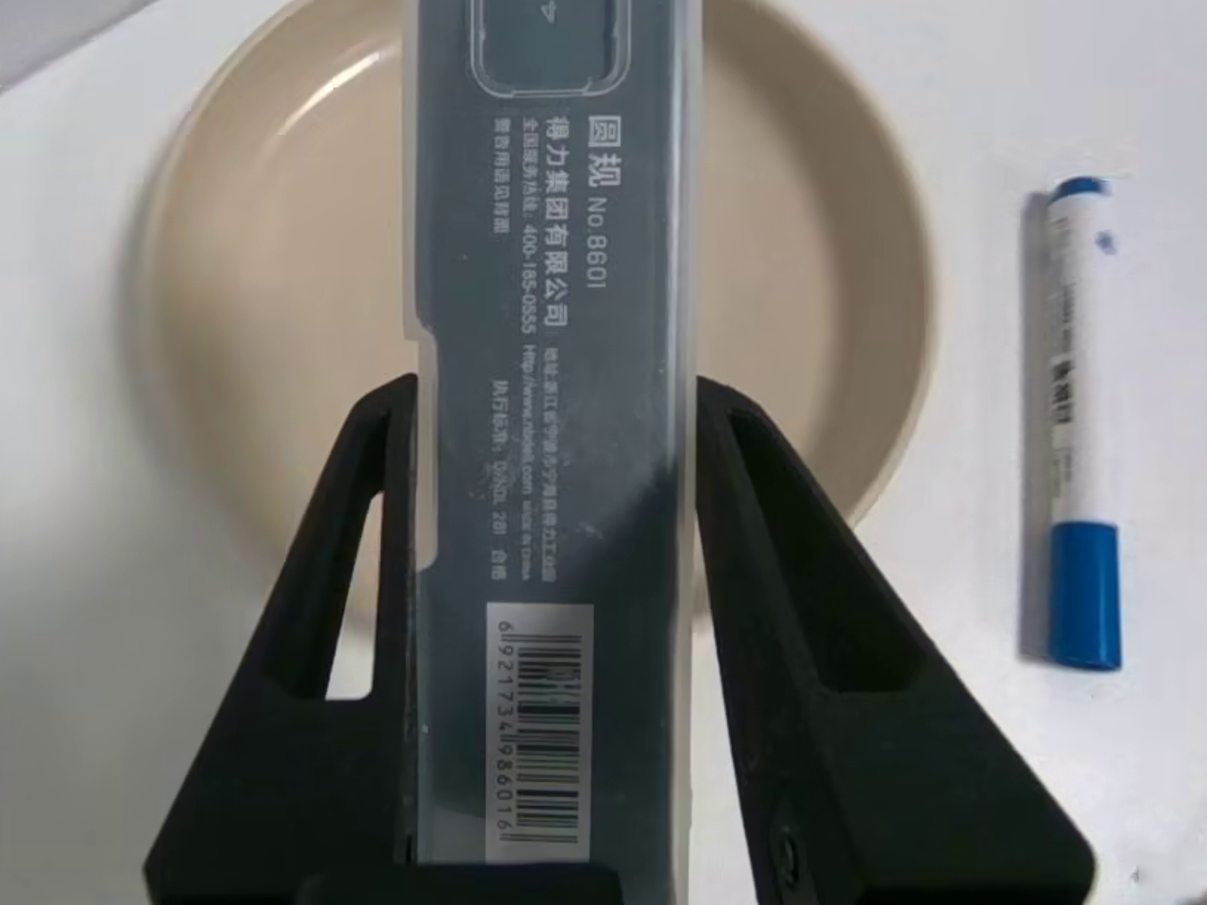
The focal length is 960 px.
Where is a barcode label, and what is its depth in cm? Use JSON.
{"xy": [538, 773], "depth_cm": 11.4}
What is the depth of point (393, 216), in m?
0.298
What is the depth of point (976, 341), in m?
0.285
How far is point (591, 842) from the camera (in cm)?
11.4
